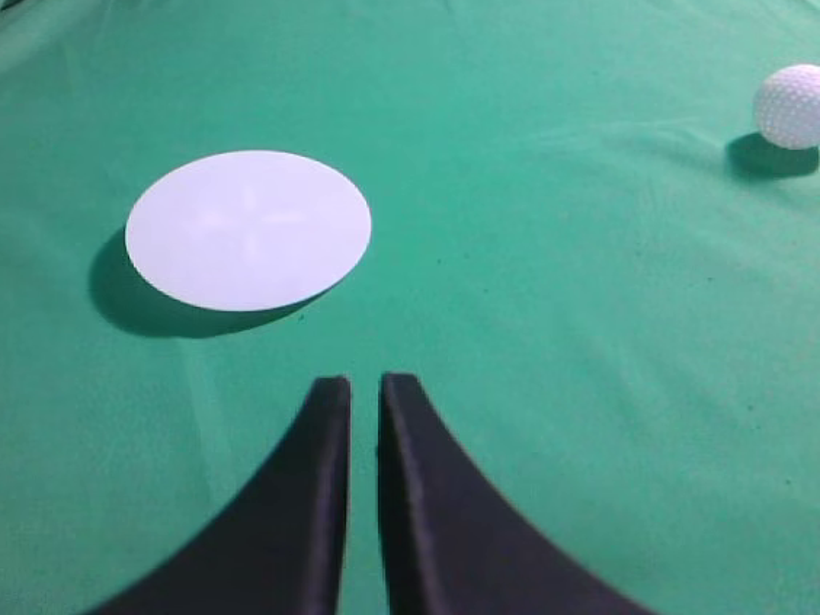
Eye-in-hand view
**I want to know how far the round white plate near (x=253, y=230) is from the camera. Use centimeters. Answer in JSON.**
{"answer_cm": 34.5}

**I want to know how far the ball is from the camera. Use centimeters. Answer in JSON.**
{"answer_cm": 33.0}

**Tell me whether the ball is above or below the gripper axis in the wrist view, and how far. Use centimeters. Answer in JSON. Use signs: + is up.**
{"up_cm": 1.7}

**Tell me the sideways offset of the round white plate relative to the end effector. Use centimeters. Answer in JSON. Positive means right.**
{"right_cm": -5.3}

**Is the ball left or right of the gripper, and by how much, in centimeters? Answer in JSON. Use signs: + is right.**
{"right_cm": 19.5}

